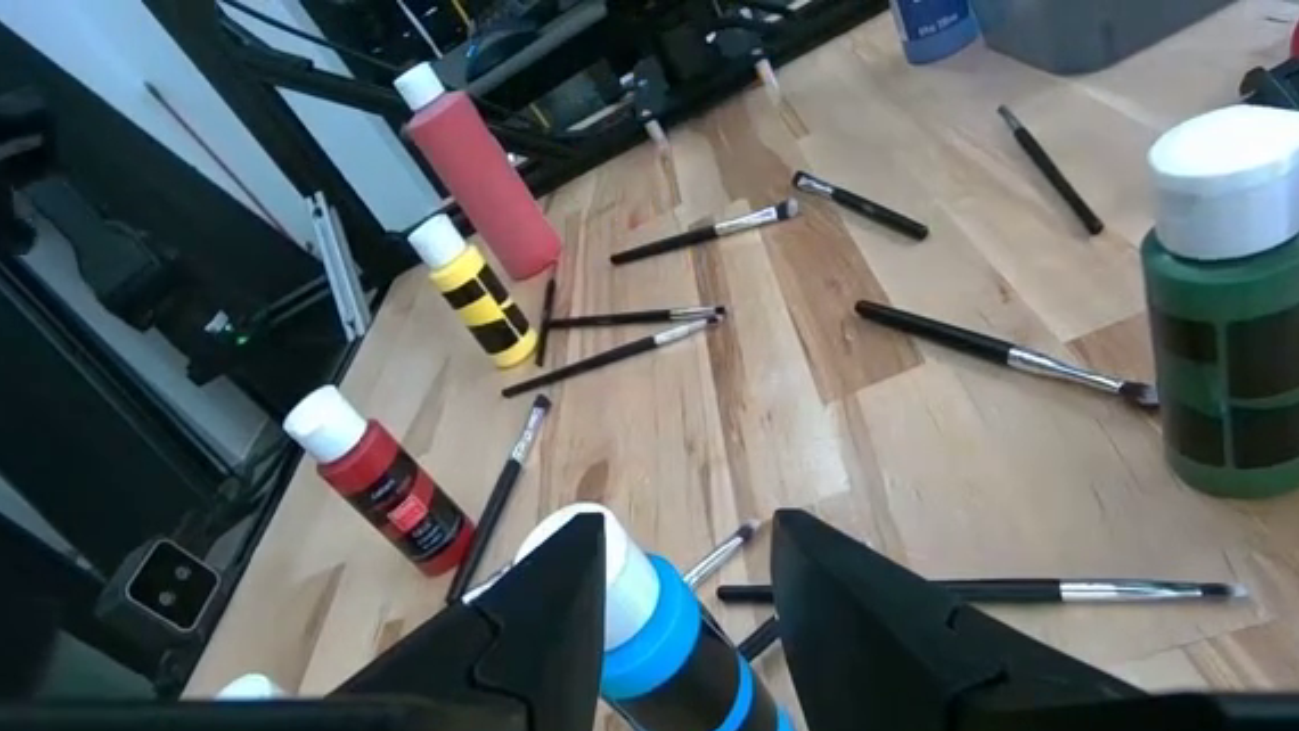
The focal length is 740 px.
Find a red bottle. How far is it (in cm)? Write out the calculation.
Position in the image: (450, 135)
Endpoints: (409, 72), (541, 269)
Size in the image = sqrt((541 - 409)^2 + (269 - 72)^2) = 237 px
Real size ≈ 16.3 cm
Depth = focal length * real size / size in the image = 740 * 16.3 / 237 = 50.9 cm
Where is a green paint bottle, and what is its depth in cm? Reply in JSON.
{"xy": [1236, 247], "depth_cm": 15.6}
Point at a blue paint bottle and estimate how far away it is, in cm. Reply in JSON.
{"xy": [684, 686], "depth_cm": 17.3}
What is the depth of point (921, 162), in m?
0.41
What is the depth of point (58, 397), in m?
2.21
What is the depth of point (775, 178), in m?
0.49
